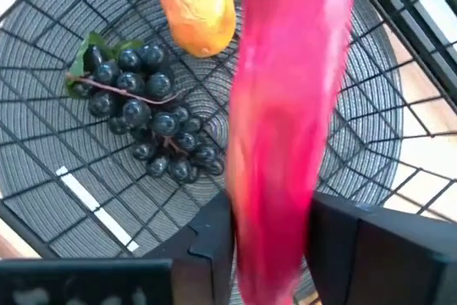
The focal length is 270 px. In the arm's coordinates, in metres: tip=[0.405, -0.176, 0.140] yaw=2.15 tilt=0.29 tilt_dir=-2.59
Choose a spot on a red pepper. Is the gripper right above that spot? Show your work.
Red pepper: at (285, 127)
Where the gripper would land: (266, 199)
Error right in the image ~ 0.003 m
Error up in the image ~ 0.028 m
Image right, in the arm's axes = (cos(yaw), sin(yaw)) = (cos(2.15), sin(2.15)) = (-0.547, 0.837)
Image up, in the arm's axes = (-sin(yaw), cos(yaw)) = (-0.837, -0.547)
Move = error right * image right + error up * image up = 0.003 * (-0.547, 0.837) + 0.028 * (-0.837, -0.547) = (-0.025, -0.013) m
New position = tip + move = (0.405, -0.176) + (-0.025, -0.013) = (0.380, -0.189) m
Length of the move = sqrt((-0.025)**2 + (-0.013)**2) = 0.028 m
Lined up (within 0.02 m)? 0.028 >= 0.02, so no
